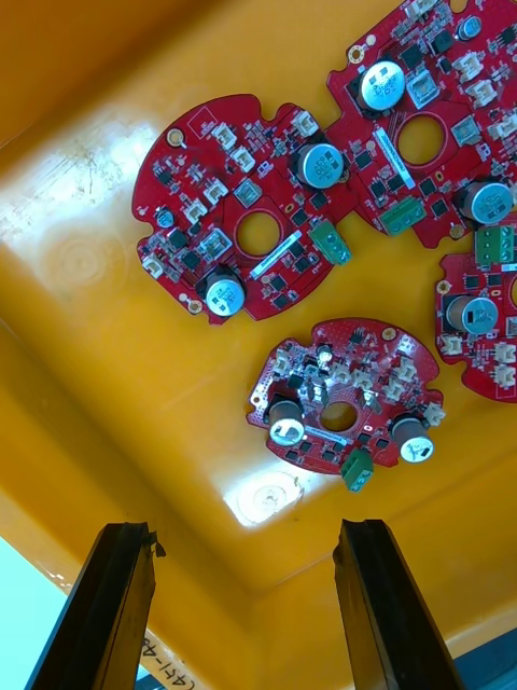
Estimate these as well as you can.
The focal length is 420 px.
1. When you look at this picture and think about how far things are from the camera, which would you say is nearer, point (60, 497) or point (423, 523)?
(1) point (60, 497)
(2) point (423, 523)
(1) point (60, 497)
2. How far from the camera would you say point (417, 473) is?
(1) 23.3 cm
(2) 12.9 cm
(3) 42.2 cm
(1) 23.3 cm
3. What's the depth of point (236, 465) in this frame?
(1) 5.2 cm
(2) 10.9 cm
(3) 22.6 cm
(4) 2.5 cm
(3) 22.6 cm
4. Guess how far point (60, 159) is from the lens.
(1) 17.3 cm
(2) 11.2 cm
(1) 17.3 cm
5. Let me know the depth of point (165, 69).
(1) 16.5 cm
(2) 35.6 cm
(3) 76.8 cm
(1) 16.5 cm
